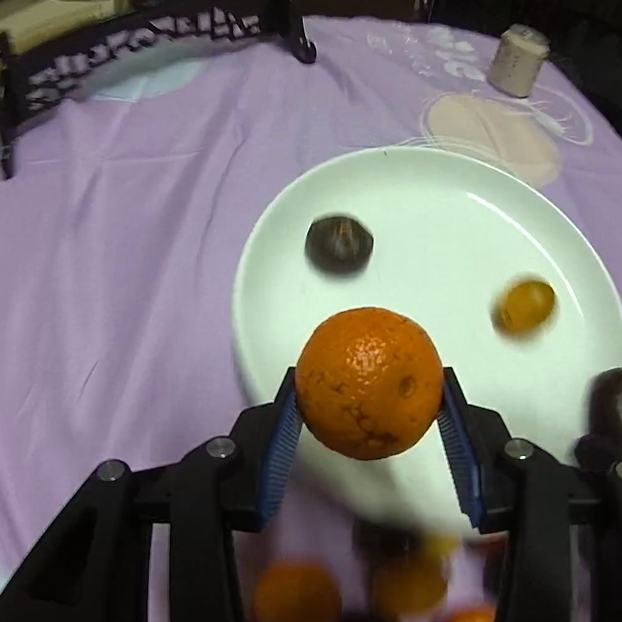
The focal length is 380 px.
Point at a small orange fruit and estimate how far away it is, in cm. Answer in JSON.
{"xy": [525, 309], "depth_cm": 21.8}
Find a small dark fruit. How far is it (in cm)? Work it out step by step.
Location: (339, 247)
Opposite edges: (305, 244), (373, 244)
Size in pixels = 373 - 305 = 68 px
Real size: about 4.1 cm
Distance from the camera = focal length * real size / size in pixels = 380 * 4.1 / 68 = 22.9 cm
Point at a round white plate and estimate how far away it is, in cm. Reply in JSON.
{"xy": [573, 233], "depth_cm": 26.4}
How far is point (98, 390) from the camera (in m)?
0.17
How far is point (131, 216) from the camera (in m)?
0.24
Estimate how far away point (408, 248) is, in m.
0.26
